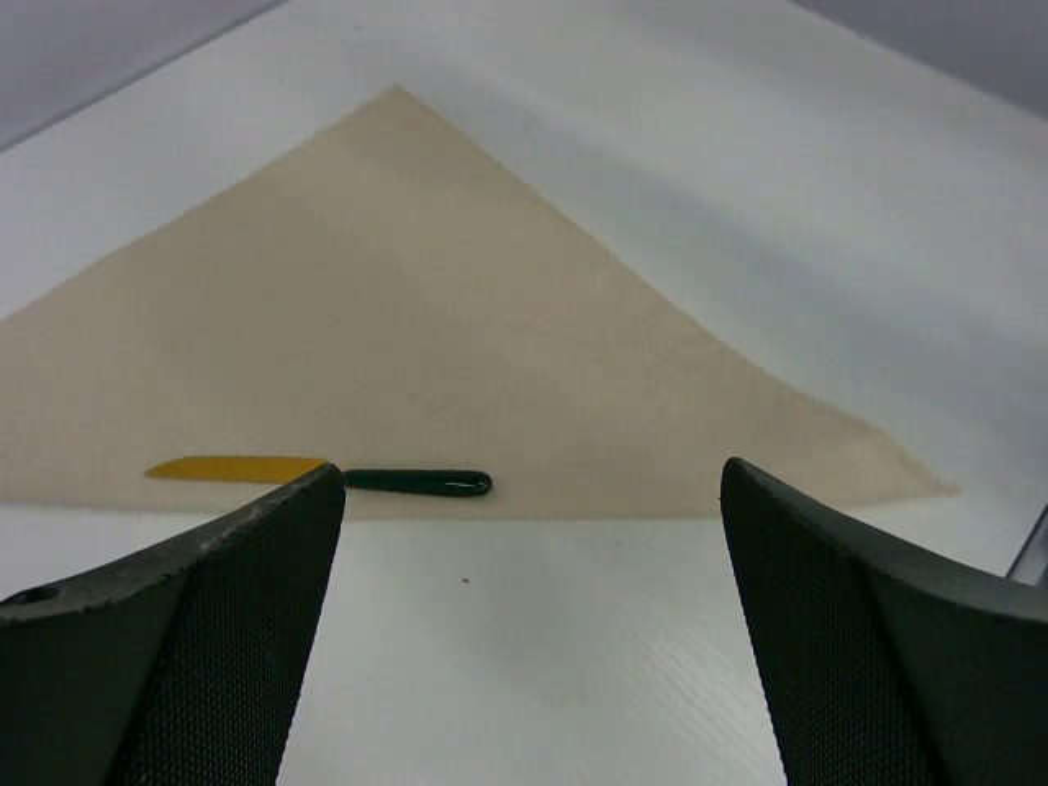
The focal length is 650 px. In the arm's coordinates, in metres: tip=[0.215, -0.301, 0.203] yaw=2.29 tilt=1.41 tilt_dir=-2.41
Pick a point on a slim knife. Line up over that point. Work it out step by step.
Slim knife: pixel (418, 483)
Where the gripper would land: (551, 633)
Offset right in the image ≈ -0.070 m
Offset up in the image ≈ 0.076 m
Image right, in the arm's axes = (cos(yaw), sin(yaw)) = (cos(2.29), sin(2.29)) = (-0.659, 0.752)
Image up, in the arm's axes = (-sin(yaw), cos(yaw)) = (-0.752, -0.659)
Move = offset right × image right + offset up × image up = -0.070 × (-0.659, 0.752) + 0.076 × (-0.752, -0.659) = (-0.011, -0.103) m
Target = tip + move = (0.215, -0.301) + (-0.011, -0.103) = (0.204, -0.404) m
Length of the move = √((-0.011)² + (-0.103)²) = 0.104 m
Lined up to begin with (within 0.02 m)? 0.104 ≥ 0.02, so no
